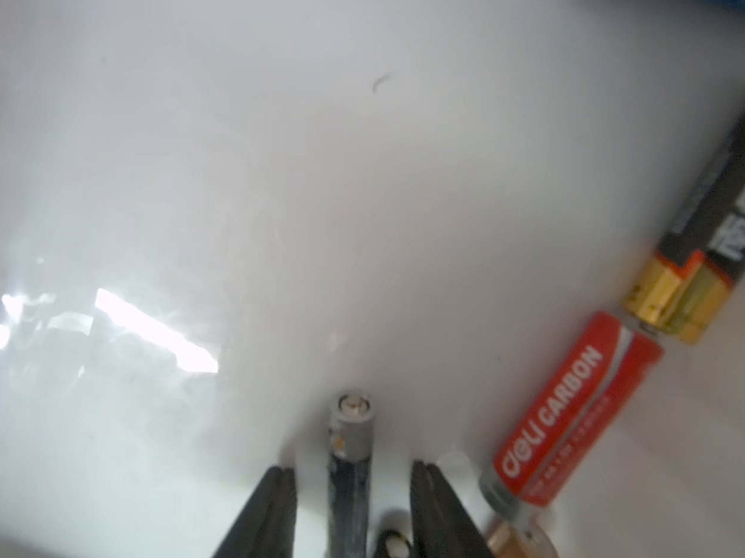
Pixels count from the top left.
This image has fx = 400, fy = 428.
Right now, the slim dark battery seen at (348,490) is 0.6 cm from the gripper tips.
